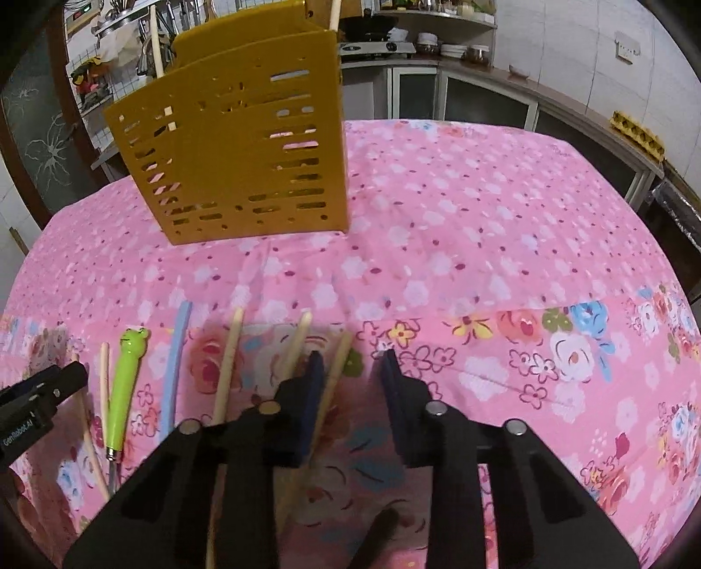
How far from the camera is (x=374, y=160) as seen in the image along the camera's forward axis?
0.776 feet

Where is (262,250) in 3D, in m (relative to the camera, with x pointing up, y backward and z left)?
(0.025, -0.174, 0.060)

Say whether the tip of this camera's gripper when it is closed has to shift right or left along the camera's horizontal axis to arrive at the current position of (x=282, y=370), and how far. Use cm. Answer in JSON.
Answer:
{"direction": "left", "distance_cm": 3.5}

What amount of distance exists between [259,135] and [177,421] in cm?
16.1

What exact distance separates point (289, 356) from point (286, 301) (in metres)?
0.034

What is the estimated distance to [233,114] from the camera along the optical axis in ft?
0.367

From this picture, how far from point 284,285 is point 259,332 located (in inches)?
1.31

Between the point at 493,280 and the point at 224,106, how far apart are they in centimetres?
18.4

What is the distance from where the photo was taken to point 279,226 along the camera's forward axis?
17.9 centimetres

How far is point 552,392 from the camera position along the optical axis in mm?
106

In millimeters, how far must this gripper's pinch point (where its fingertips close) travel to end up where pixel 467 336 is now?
61

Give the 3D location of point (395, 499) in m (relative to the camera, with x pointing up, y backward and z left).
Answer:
(-0.091, -0.089, -0.019)

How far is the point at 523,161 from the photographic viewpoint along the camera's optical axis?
0.811ft

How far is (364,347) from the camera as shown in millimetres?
132

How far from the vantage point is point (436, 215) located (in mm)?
186

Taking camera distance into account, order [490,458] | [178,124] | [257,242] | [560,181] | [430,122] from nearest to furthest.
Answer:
[490,458]
[178,124]
[257,242]
[560,181]
[430,122]

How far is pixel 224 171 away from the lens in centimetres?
14.1

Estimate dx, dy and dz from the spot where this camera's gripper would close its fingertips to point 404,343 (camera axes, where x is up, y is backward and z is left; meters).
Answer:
(0.008, -0.002, -0.026)

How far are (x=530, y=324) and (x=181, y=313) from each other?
0.695 ft

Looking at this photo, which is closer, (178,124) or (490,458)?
(490,458)

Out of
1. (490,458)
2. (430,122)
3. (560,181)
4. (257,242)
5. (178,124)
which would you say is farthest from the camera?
(430,122)

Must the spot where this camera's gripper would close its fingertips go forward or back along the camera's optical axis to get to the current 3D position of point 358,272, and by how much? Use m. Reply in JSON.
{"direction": "forward", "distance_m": 0.030}

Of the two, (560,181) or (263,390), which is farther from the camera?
(560,181)

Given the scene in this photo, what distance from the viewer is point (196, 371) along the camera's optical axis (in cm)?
12.6

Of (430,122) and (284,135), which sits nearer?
(284,135)

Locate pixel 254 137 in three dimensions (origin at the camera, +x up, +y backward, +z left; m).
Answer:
(0.083, -0.126, 0.053)

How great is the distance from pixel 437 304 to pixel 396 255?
0.135 feet
